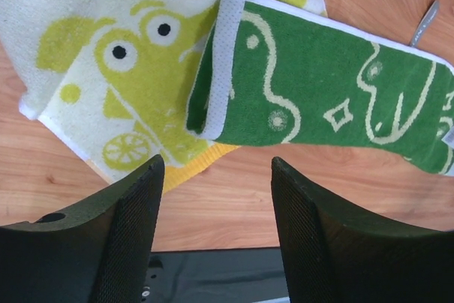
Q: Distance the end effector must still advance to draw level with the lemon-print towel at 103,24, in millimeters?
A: About 92mm.
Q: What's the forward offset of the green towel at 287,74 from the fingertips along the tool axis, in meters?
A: About 0.118m.
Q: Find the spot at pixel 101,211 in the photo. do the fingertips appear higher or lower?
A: Higher.
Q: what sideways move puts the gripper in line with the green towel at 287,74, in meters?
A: 0.060m to the right.
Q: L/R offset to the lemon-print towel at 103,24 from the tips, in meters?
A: 0.075m to the left.
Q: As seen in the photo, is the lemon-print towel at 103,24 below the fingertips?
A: No.
